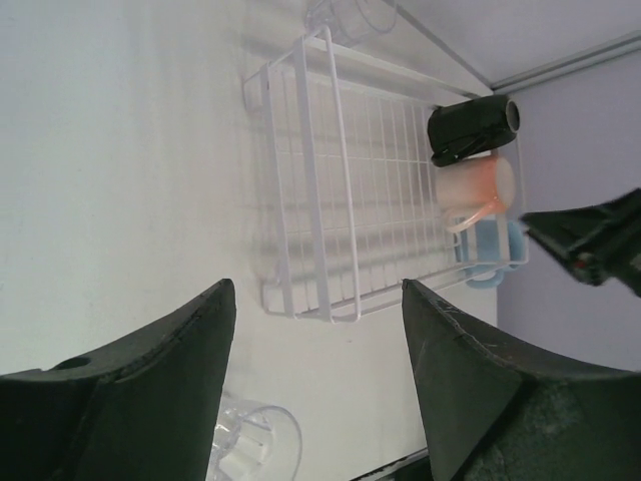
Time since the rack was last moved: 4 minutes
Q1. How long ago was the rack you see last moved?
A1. 4 minutes ago

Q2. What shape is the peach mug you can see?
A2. It is roughly cylindrical, with a handle on its side.

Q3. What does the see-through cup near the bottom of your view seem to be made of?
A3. Clear glass or plastic

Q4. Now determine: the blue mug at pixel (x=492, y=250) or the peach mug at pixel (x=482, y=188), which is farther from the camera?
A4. Looks like the blue mug.

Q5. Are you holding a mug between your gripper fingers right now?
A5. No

